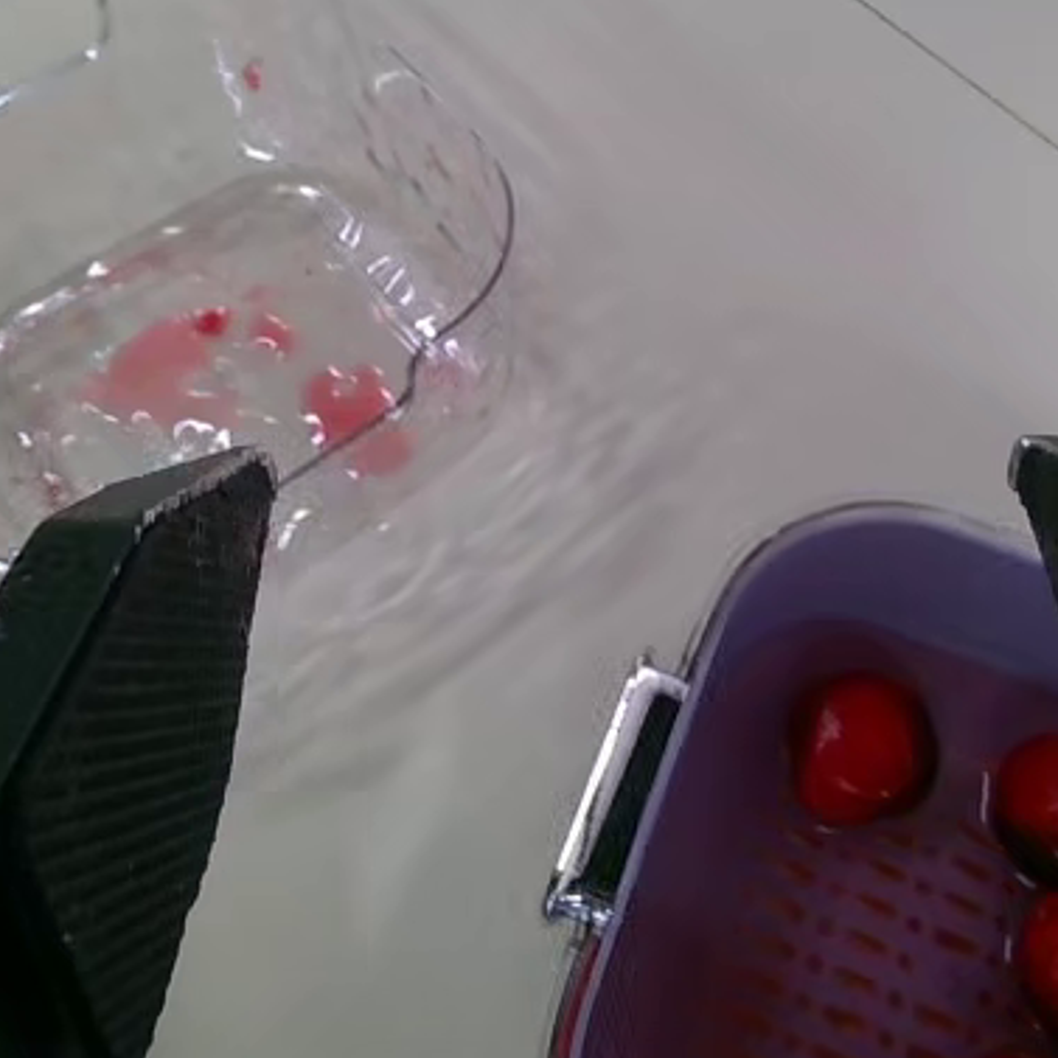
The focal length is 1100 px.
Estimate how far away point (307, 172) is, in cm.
34.9
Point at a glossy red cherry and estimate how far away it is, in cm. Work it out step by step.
Pixel: (862, 739)
Edges: (858, 675), (869, 820)
Apparent span = √((869 - 858)² + (820 - 675)²) = 145 px
Actual span ≈ 3.0 cm
Distance = focal length × actual span / apparent span = 1100 × 3.0 / 145 = 22.8 cm
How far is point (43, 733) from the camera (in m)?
0.060
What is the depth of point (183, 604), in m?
0.080
